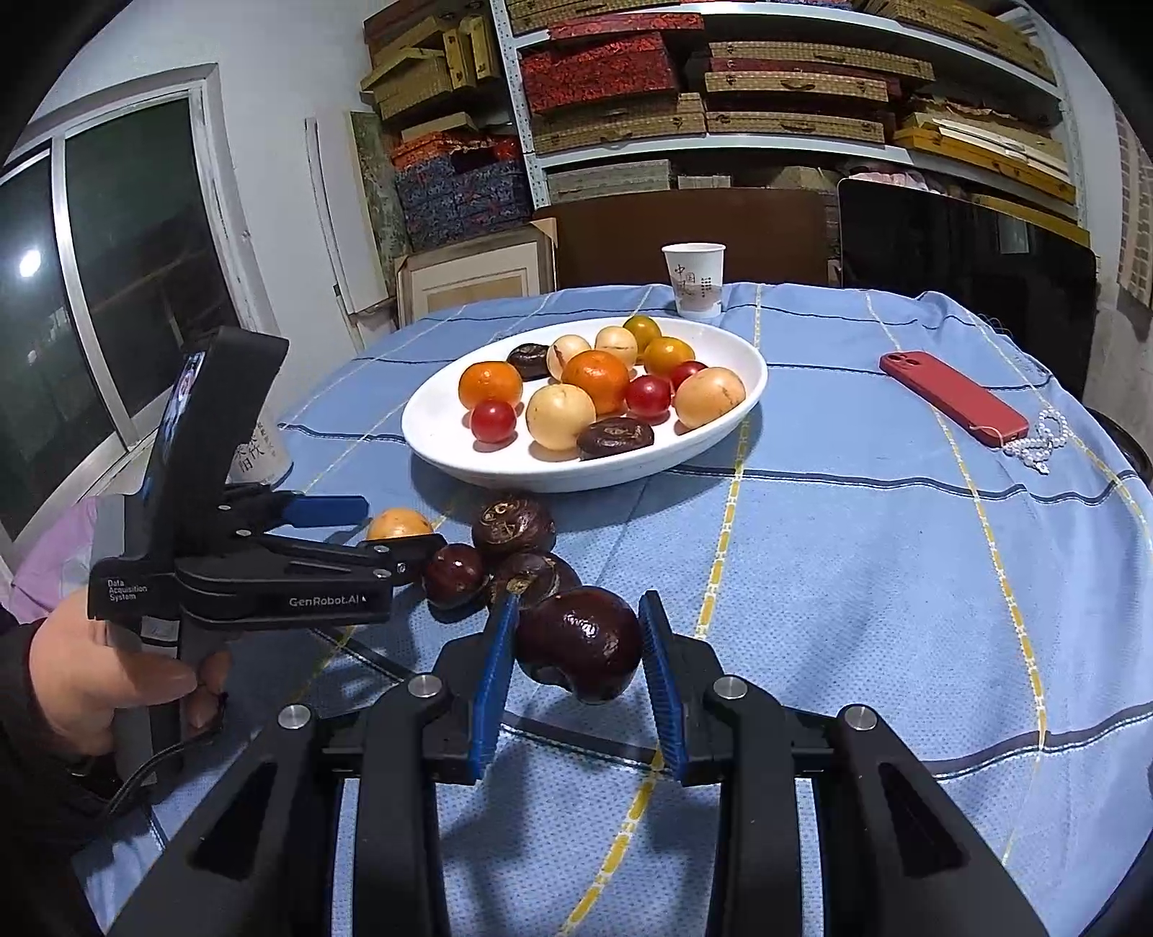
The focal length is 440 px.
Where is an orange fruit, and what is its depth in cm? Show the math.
Pixel: (598, 372)
Endpoints: (575, 356), (623, 401)
Apparent size = sqrt((623 - 575)^2 + (401 - 356)^2) = 66 px
Real size: about 4.5 cm
Depth = focal length * real size / apparent size = 440 * 4.5 / 66 = 30.0 cm
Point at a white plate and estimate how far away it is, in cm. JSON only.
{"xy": [434, 424], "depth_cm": 30.9}
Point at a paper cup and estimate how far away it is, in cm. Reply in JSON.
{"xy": [694, 264], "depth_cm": 43.1}
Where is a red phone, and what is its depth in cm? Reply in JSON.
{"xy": [927, 375], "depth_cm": 28.5}
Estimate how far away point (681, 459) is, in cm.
22.4
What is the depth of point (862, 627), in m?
0.149
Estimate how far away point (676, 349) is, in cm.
30.1
